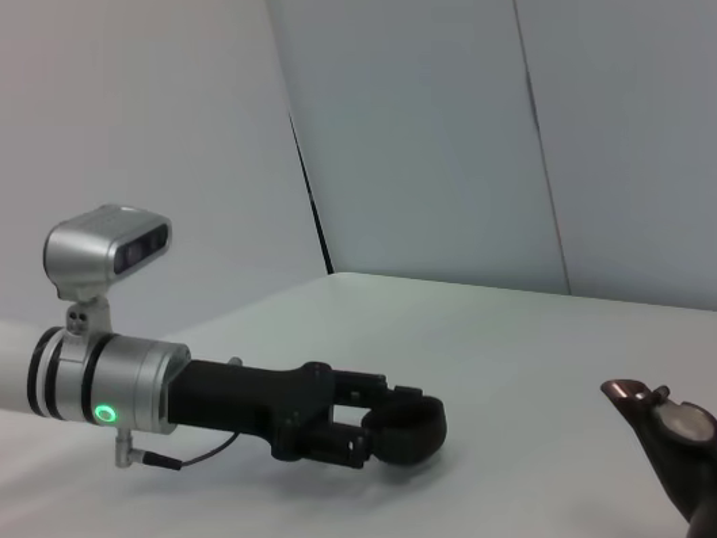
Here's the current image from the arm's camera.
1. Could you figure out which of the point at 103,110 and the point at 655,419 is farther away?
point at 103,110
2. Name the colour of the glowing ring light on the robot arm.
Green.
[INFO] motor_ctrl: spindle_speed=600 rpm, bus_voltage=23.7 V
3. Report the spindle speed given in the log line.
600 rpm.
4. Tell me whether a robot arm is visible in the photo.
Yes, a robot arm is visible.
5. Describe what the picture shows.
A silver and black robot arm with a camera mounted on it holds a dark rounded object over a white surface, with pale panels behind and part of another dark object at the right edge.
